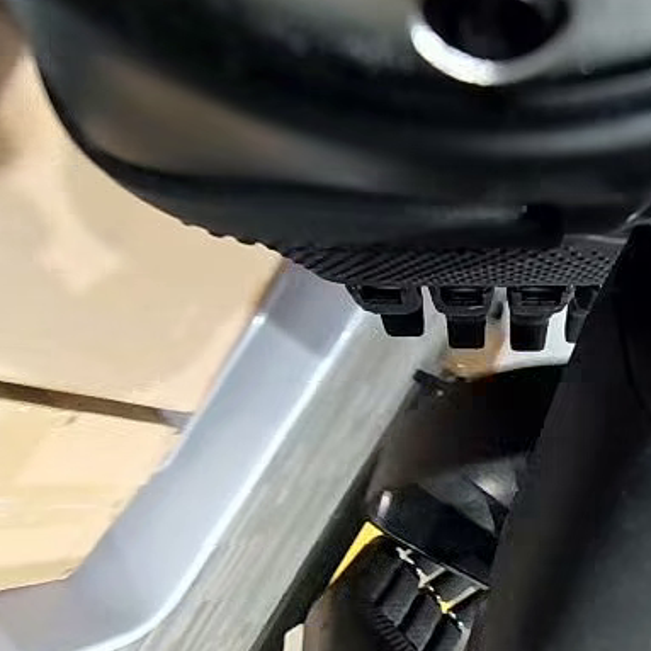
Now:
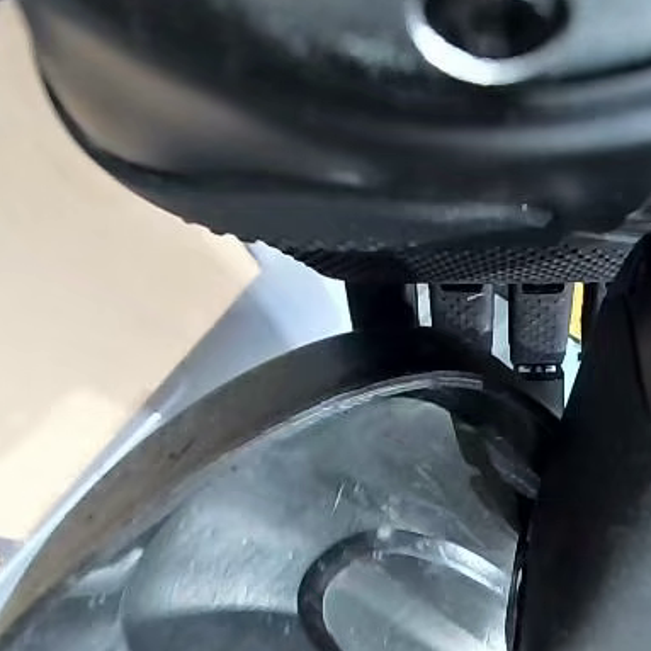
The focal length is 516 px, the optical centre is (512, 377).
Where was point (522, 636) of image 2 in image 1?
on the gripper
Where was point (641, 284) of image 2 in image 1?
on the gripper
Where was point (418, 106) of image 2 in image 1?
on the gripper
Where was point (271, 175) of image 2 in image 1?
on the gripper
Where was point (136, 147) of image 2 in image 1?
on the gripper
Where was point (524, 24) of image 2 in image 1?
on the gripper
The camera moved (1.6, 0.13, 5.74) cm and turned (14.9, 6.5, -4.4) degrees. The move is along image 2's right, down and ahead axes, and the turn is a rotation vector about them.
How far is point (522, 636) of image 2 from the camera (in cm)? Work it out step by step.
Same point in image 1: it moves with the camera, so can't triangulate
Depth by eye ≈ 9.1 cm
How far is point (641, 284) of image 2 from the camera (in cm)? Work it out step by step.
Same point in image 1: it moves with the camera, so can't triangulate
Depth by eye ≈ 6.3 cm
